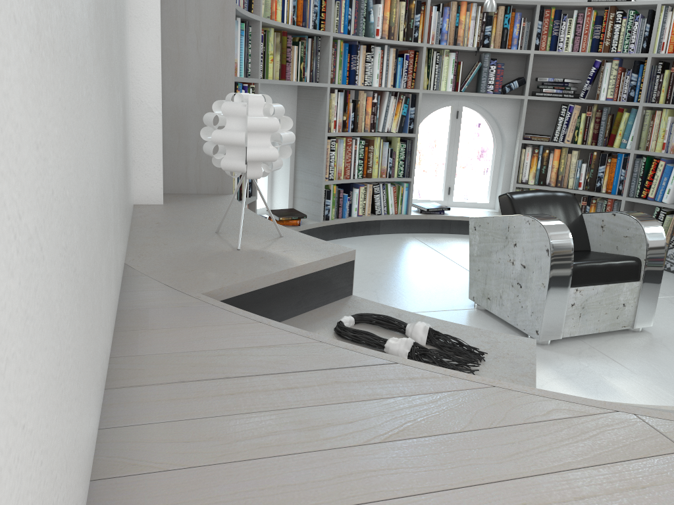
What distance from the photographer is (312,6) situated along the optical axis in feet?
14.2

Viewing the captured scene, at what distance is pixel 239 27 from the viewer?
11.4 feet

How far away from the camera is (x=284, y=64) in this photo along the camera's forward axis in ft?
13.8

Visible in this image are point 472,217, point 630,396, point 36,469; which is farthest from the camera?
point 472,217

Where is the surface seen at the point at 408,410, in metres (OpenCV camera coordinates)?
(0.13, 0.32, 1.06)

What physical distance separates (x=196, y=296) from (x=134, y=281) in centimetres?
21

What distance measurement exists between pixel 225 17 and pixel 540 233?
1896mm

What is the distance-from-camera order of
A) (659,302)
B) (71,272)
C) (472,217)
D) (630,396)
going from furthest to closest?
(659,302) → (472,217) → (630,396) → (71,272)

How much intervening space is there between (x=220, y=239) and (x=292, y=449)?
1290 millimetres

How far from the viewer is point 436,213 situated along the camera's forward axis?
540 centimetres

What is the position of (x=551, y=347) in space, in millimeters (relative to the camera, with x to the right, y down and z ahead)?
(1123, 590, 3059)

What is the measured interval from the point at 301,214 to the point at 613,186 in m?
2.66

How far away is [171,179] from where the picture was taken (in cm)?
290

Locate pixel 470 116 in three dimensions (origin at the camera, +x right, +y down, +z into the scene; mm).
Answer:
(7221, -6420, 31455)

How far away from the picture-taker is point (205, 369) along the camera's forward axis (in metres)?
1.16

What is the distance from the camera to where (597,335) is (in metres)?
3.25

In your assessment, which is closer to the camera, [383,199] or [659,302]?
[659,302]

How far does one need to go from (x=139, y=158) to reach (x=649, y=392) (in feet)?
8.28

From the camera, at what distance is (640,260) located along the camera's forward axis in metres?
3.22

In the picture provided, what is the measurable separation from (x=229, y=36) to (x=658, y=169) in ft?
12.0

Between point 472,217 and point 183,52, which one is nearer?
point 183,52

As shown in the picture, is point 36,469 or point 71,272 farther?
point 71,272

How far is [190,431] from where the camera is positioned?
958mm
